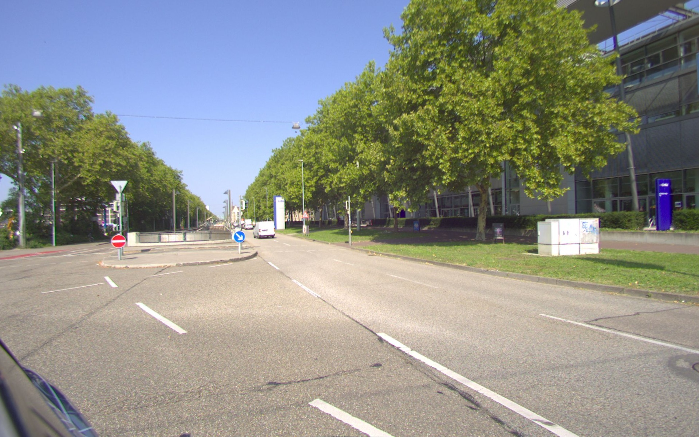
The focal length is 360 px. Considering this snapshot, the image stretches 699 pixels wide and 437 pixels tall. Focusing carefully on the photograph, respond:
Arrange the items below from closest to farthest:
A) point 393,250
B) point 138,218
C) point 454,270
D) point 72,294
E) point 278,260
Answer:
point 72,294, point 454,270, point 278,260, point 393,250, point 138,218

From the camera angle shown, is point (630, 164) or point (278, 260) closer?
point (278, 260)

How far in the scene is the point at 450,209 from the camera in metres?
59.8

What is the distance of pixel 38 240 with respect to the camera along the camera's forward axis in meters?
38.1

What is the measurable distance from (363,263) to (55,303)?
426 inches

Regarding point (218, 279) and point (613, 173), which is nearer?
point (218, 279)

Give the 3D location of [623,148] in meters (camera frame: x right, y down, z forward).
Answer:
(15.43, -3.68, 20.09)

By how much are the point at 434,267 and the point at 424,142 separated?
22.5ft

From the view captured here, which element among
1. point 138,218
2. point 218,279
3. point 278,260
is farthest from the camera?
point 138,218

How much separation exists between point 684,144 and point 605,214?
13614 mm

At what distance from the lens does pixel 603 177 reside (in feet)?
117

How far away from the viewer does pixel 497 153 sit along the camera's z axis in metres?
16.9

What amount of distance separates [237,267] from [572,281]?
11870mm

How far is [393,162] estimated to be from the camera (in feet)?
72.7

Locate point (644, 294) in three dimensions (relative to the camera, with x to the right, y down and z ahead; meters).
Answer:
(6.53, 1.62, 7.89)

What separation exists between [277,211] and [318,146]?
2349cm

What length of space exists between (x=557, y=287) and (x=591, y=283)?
2.39ft

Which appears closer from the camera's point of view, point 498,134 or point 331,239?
point 498,134

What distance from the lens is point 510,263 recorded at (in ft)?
41.7

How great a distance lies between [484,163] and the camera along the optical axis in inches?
724

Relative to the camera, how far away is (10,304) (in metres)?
8.04

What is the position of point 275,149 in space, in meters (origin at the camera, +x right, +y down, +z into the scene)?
(-13.43, -12.83, 71.17)

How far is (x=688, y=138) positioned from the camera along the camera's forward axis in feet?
96.0
